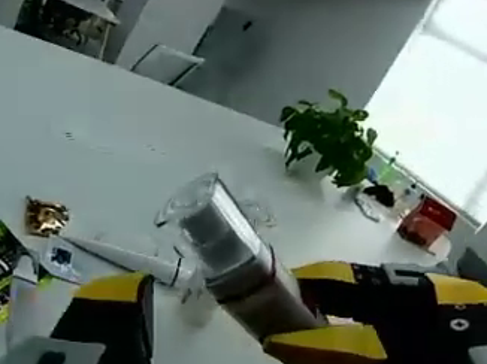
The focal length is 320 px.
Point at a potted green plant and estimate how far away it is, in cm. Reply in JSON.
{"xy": [332, 135], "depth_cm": 107.0}
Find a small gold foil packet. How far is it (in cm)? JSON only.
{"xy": [47, 217], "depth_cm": 30.3}
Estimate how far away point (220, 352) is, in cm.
29.7
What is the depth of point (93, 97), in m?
0.693
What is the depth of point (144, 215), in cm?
44.9
